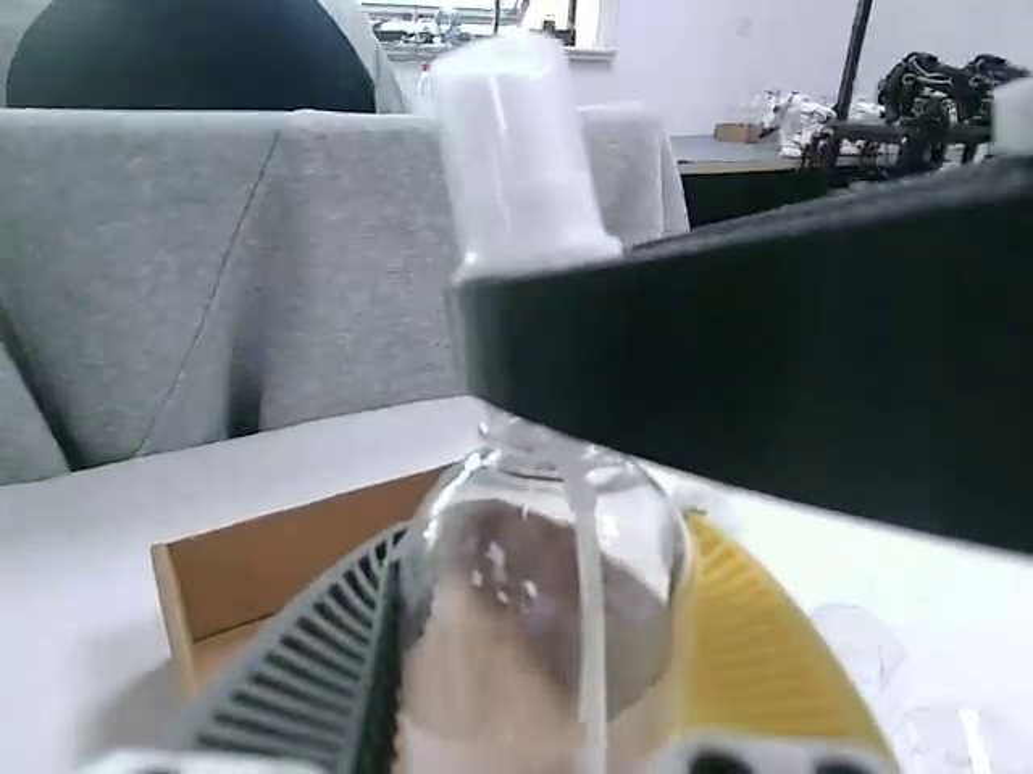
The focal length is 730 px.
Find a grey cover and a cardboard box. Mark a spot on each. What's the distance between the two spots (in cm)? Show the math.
Grey cover: at (220, 274), depth ~ 40.7 cm
Cardboard box: at (228, 579), depth ~ 29.9 cm
Gap in the image plane ~ 14.9 cm
Depth gap = 40.7 - 29.9 = 10.8 cm
Straight-line distance = sqrt(gap in the image plane**2 + depth gap**2) = sqrt(14.9**2 + 10.8**2) = 18.4 cm
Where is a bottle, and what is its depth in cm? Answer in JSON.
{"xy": [546, 557], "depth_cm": 9.7}
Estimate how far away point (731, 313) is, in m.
0.064
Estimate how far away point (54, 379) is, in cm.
40.7
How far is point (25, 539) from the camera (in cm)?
36.4
